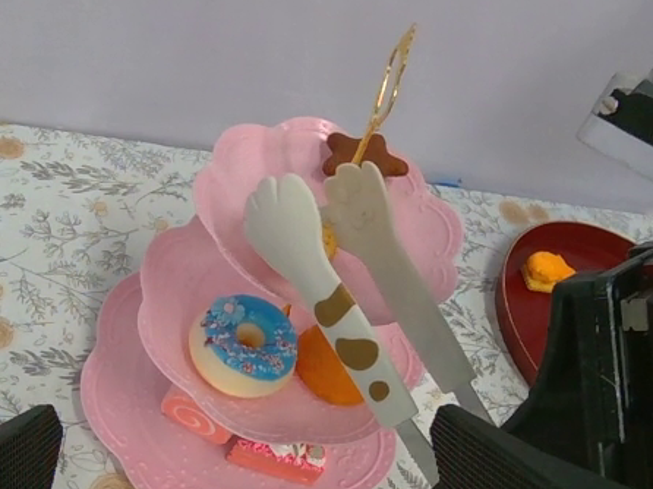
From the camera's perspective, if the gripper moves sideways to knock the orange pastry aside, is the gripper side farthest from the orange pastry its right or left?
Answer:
left
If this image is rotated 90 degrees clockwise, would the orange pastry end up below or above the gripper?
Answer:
below
